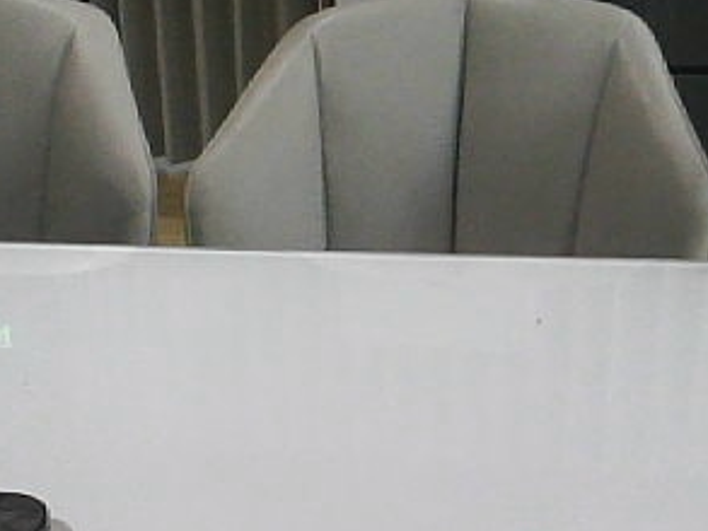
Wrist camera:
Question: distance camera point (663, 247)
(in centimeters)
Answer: From where the picture was taken, point (663, 247) is about 102.6 cm away.

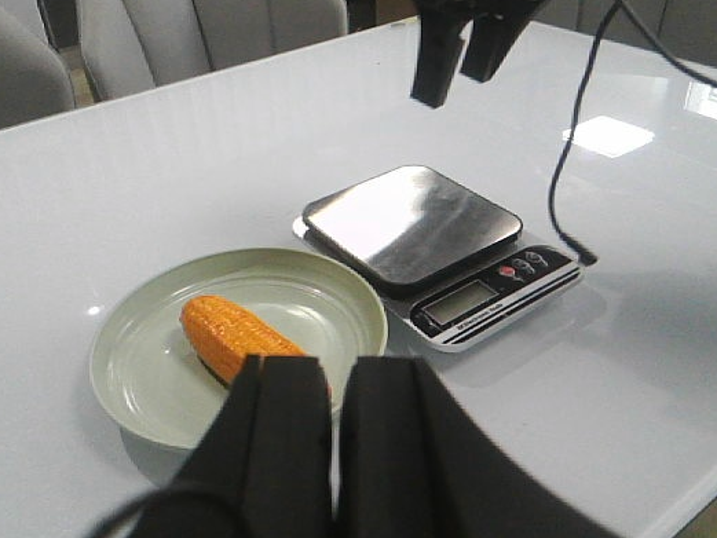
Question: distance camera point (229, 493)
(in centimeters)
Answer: From where the picture was taken, point (229, 493) is about 7.7 cm away.

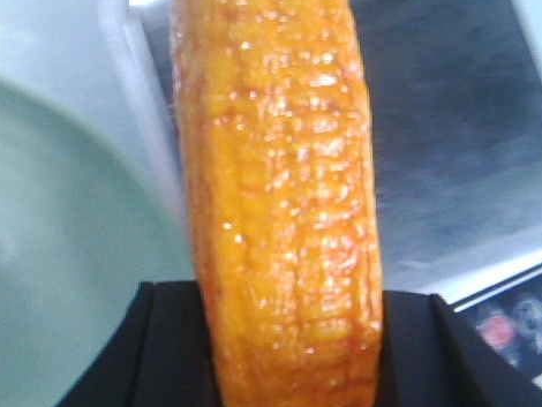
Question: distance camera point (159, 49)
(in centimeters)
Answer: From where the picture was taken, point (159, 49) is about 17.3 cm away.

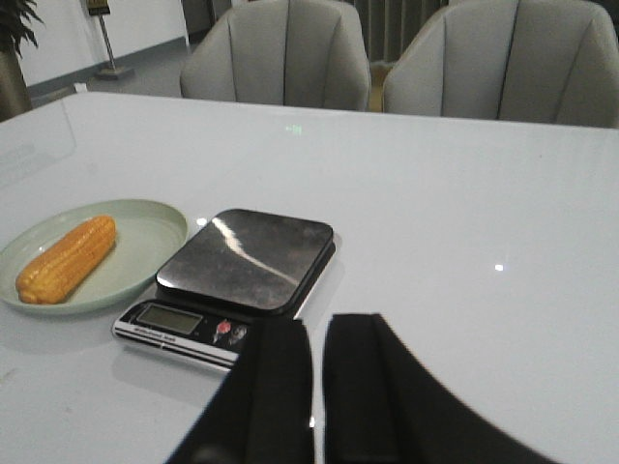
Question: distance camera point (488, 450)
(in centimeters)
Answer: From where the picture was taken, point (488, 450) is about 6.3 cm away.

